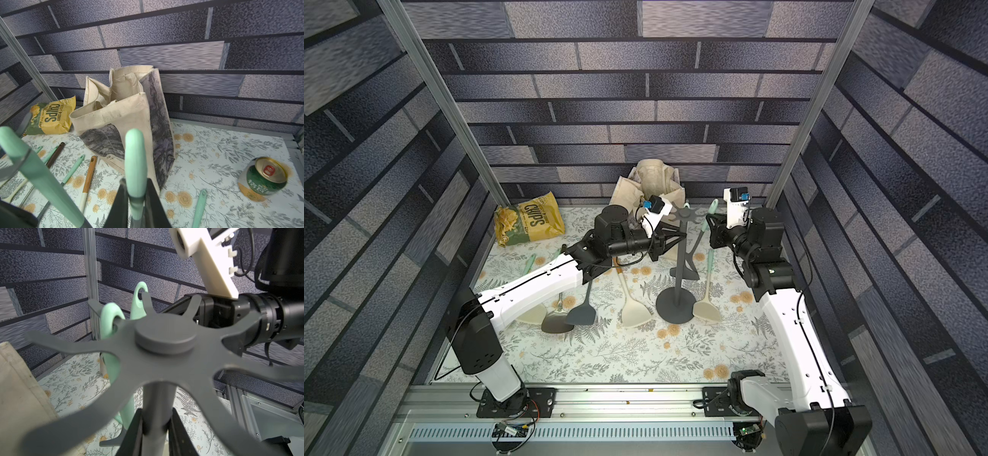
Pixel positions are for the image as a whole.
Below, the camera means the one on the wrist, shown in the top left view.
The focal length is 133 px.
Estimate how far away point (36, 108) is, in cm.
68.8
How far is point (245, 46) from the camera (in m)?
0.372
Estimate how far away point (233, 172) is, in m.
0.405
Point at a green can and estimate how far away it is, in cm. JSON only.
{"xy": [264, 175], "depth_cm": 28.6}
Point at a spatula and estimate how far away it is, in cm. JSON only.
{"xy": [135, 152], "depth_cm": 6.7}
